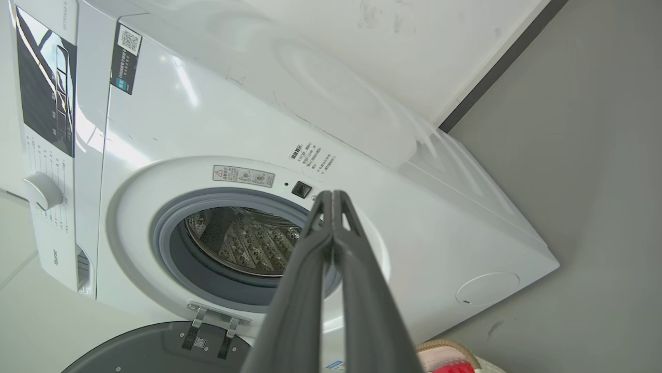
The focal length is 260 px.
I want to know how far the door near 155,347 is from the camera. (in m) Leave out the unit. 0.480
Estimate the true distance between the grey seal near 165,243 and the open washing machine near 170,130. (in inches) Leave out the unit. 9.5
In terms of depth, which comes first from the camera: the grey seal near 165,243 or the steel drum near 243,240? grey seal
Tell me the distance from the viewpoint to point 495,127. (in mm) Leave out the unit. 732
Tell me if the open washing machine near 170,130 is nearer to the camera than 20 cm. no
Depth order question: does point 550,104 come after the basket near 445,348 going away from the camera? yes
